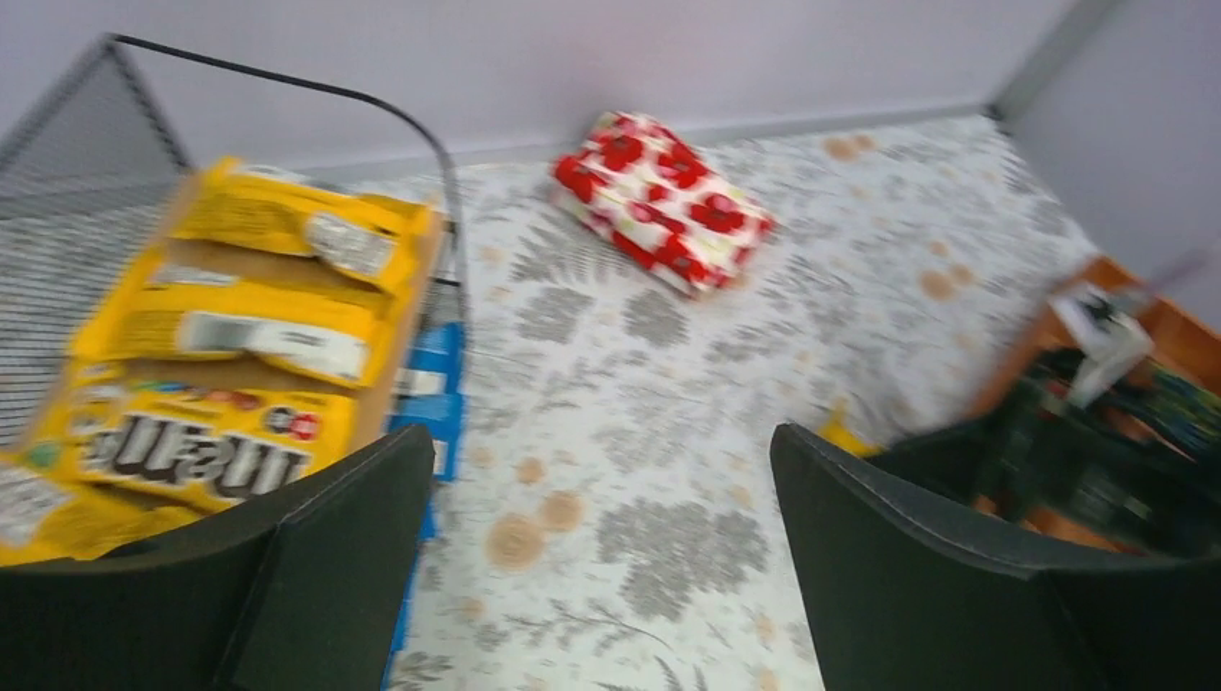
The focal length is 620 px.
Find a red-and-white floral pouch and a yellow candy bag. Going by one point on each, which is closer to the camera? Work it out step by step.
Red-and-white floral pouch: pixel (638, 187), depth ≈ 59.4 cm
Yellow candy bag: pixel (261, 209), depth ≈ 31.3 cm
Compare the depths: 31.3 < 59.4
Closer to the camera: yellow candy bag
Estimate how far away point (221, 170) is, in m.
0.33
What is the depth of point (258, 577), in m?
0.07
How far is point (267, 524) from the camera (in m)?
0.08
